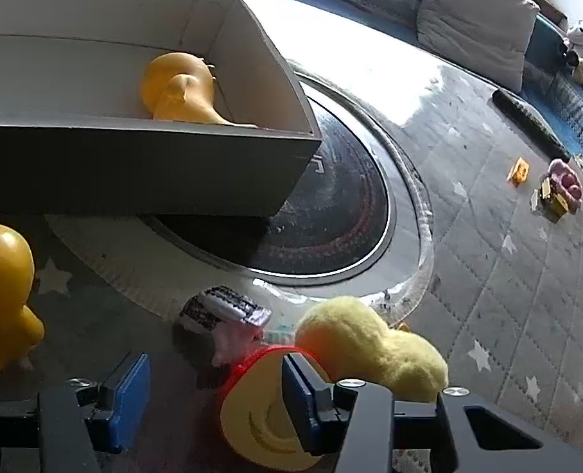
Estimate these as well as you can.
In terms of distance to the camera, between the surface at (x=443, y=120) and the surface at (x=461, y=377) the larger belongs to the surface at (x=443, y=120).
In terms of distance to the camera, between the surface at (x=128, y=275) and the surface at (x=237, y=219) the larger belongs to the surface at (x=237, y=219).
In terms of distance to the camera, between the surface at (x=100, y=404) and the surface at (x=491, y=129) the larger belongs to the surface at (x=491, y=129).
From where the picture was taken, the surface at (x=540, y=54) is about 206.1 centimeters away.
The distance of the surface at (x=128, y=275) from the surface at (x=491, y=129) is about 53.3 centimeters.
